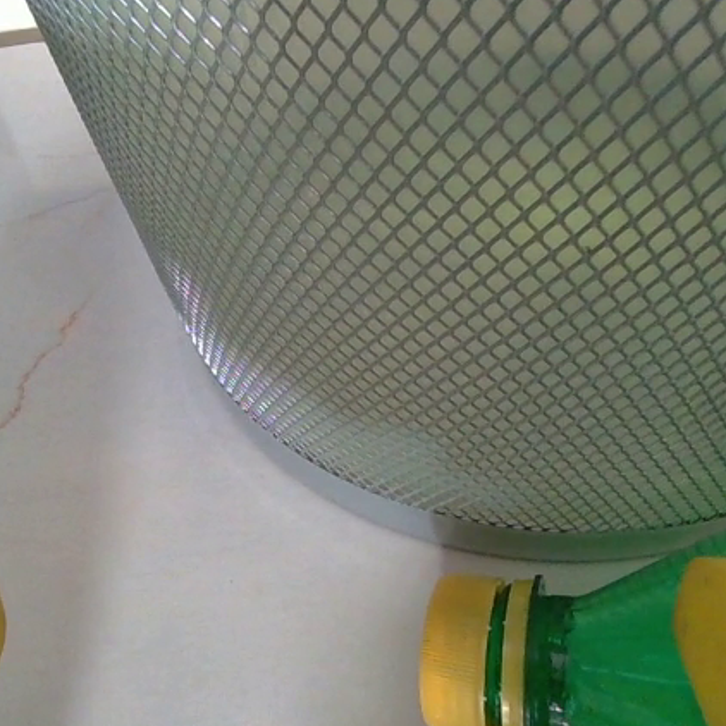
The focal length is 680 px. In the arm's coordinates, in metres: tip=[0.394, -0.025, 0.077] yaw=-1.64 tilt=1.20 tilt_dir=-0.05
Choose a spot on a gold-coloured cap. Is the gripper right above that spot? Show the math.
Gold-coloured cap: at (458, 611)
Spot straight below the gripper: (359, 717)
Gap right in the picture ≈ 0.019 m
Gap up in the picture ≈ 0.010 m
Picture right, in the arm's axes = (cos(yaw), sin(yaw)) = (cos(-1.64), sin(-1.64)) = (-0.069, -0.998)
Picture up, in the arm's axes = (-sin(yaw), cos(yaw)) = (0.998, -0.069)
Move = gap right * picture right + gap up * picture up = 0.019 * (-0.069, -0.998) + 0.010 * (0.998, -0.069) = (0.009, -0.020) m
Goal = tip + move = (0.394, -0.025) + (0.009, -0.020) = (0.403, -0.045) m
Length of the move = sqrt(0.009^2 + (-0.020)^2) = 0.022 m
Lined up (within 0.02 m)? 0.022 >= 0.02, so no
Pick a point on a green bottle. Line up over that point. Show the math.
Green bottle: at (535, 673)
Spot straight below the gripper: (359, 717)
Gap right in the picture ≈ 0.031 m
Gap up in the picture ≈ -0.001 m
Picture right, in the arm's axes = (cos(yaw), sin(yaw)) = (cos(-1.64), sin(-1.64)) = (-0.069, -0.998)
Picture up, in the arm's axes = (-sin(yaw), cos(yaw)) = (0.998, -0.069)
Move = gap right * picture right + gap up * picture up = 0.031 * (-0.069, -0.998) + (-0.001) * (0.998, -0.069) = (-0.003, -0.031) m
Goal = tip + move = (0.394, -0.025) + (-0.003, -0.031) = (0.391, -0.056) m
Length of the move = sqrt((-0.003)^2 + (-0.031)^2) = 0.031 m
Already lined up (within 0.02 m)? 0.031 >= 0.02, so no
